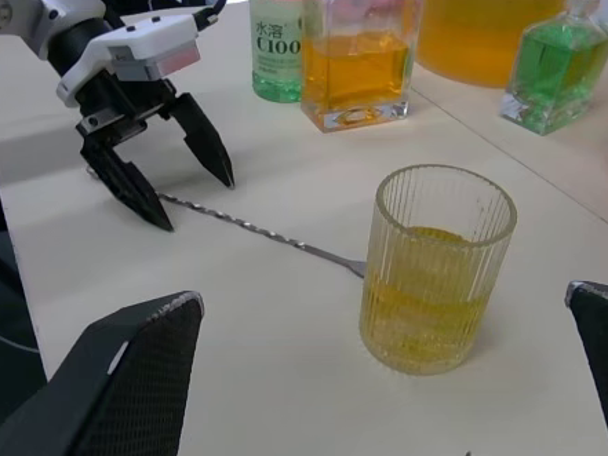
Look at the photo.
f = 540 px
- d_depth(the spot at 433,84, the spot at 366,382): 30.3 cm
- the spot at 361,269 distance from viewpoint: 35.2 cm
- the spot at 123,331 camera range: 7.5 cm
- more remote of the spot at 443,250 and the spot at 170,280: The spot at 170,280
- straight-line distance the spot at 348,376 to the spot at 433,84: 39.9 cm
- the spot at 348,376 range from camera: 28.6 cm
